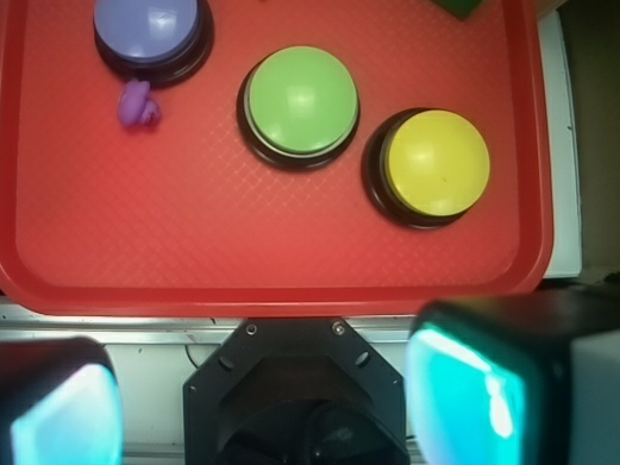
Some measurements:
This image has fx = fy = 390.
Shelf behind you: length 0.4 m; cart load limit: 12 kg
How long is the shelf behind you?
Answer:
0.4 m
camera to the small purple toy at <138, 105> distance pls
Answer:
About 0.247 meters
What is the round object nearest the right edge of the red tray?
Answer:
A yellow button
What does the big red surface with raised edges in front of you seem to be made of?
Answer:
Plastic
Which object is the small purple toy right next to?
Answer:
The blue-purple button
